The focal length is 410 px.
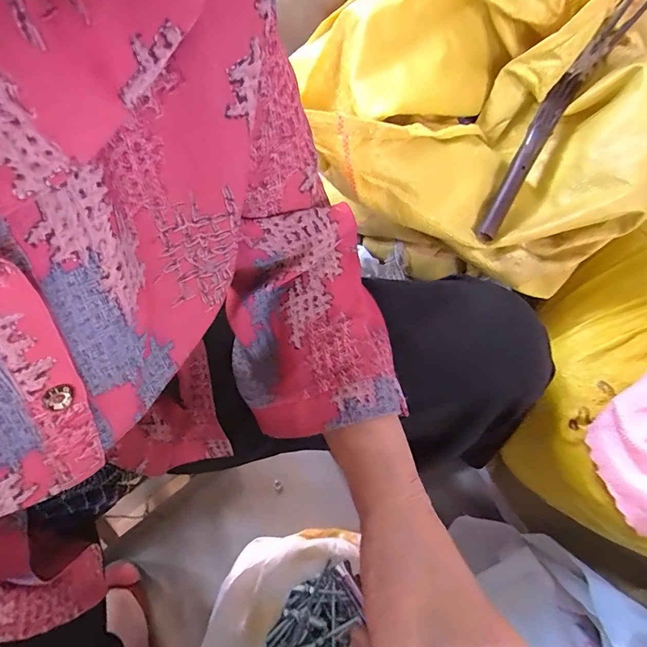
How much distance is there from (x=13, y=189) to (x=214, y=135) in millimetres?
92

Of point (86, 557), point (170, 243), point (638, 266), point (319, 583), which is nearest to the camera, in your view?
point (170, 243)

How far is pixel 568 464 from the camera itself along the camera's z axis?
38.6cm

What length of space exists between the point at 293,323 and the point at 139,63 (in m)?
0.175

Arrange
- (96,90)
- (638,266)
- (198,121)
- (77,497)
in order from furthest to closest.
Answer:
(638,266) > (77,497) > (198,121) > (96,90)

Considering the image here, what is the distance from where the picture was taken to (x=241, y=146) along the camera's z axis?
0.204 metres

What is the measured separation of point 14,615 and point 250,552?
430 mm

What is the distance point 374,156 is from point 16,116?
0.842 ft

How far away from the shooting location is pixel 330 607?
23.25 inches

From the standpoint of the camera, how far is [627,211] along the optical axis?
35.3 centimetres

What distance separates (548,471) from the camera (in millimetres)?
405

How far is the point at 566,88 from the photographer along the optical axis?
383 millimetres

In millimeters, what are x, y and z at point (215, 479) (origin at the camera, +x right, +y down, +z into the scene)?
(-183, 262, 682)

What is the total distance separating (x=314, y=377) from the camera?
27.1 cm

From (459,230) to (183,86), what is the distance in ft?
0.880

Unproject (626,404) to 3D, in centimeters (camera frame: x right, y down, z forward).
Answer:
(24.9, 6.7, 35.5)

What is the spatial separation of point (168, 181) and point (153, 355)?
10.7cm

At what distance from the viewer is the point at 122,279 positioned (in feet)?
0.646

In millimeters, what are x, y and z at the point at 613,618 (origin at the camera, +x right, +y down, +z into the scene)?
(264, 271, 396)

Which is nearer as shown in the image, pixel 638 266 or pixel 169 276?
pixel 169 276

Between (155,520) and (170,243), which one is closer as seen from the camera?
(170,243)

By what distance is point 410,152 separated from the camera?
0.347 meters

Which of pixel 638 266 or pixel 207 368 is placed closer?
pixel 207 368
